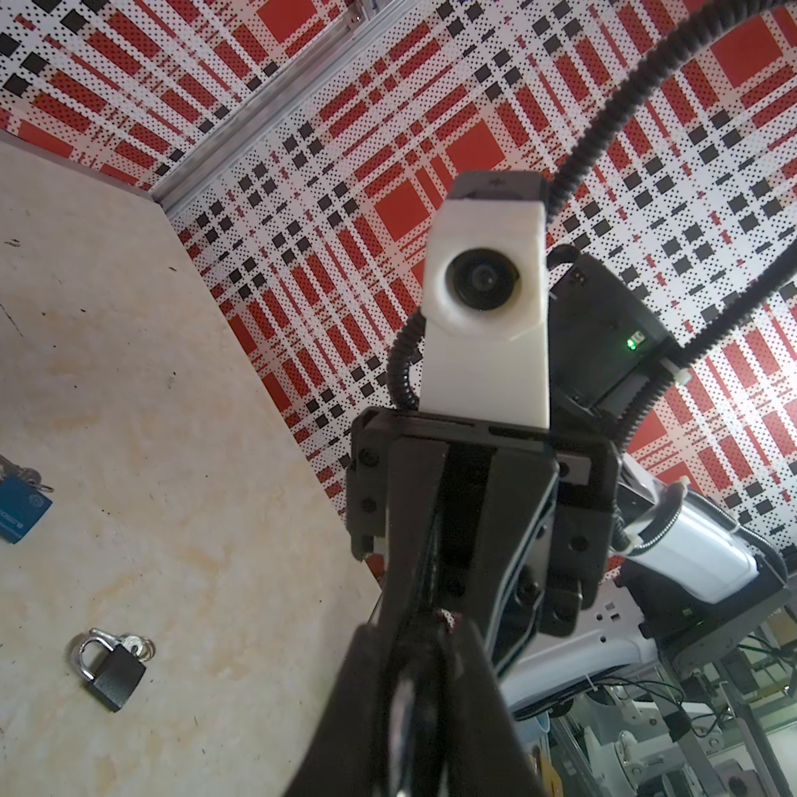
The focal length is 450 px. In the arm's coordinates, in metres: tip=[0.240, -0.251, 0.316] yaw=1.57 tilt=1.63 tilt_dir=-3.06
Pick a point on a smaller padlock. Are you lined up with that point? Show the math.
Smaller padlock: at (113, 682)
Spot straight below the gripper: (409, 653)
Offset right in the picture ≈ 0.048 m, after correcting for the viewing angle (in raw pixels, the point is left of the landing spot)
Offset up in the picture ≈ 0.163 m, after correcting for the viewing angle (in raw pixels, the point is below the landing spot)
Picture right, in the arm's axes = (cos(yaw), sin(yaw)) = (cos(1.57), sin(1.57)) = (0.001, 1.000)
Picture up, in the arm's axes = (-sin(yaw), cos(yaw)) = (-1.000, 0.001)
Move = offset right · picture right + offset up · picture up = 0.048 · (0.001, 1.000) + 0.163 · (-1.000, 0.001) = (-0.163, 0.048) m
New position = tip + move = (0.240, -0.251) + (-0.163, 0.048) = (0.077, -0.203) m
Distance to move = √((-0.163)² + 0.048²) = 0.170 m
Lined up (within 0.02 m)? 0.170 ≥ 0.02, so no
